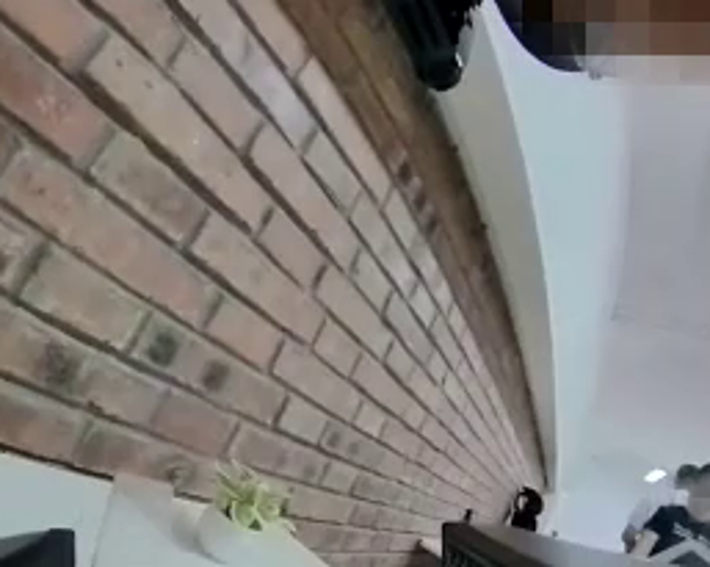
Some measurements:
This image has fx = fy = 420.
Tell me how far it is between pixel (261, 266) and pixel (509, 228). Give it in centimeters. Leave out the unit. 57.9
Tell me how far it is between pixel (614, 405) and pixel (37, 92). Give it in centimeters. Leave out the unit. 395.7
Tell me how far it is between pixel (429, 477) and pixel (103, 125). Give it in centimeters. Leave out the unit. 108.1
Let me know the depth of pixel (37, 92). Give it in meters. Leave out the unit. 0.244
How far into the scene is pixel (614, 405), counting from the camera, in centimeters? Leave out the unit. 320.4
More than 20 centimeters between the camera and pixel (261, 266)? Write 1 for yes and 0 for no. 1
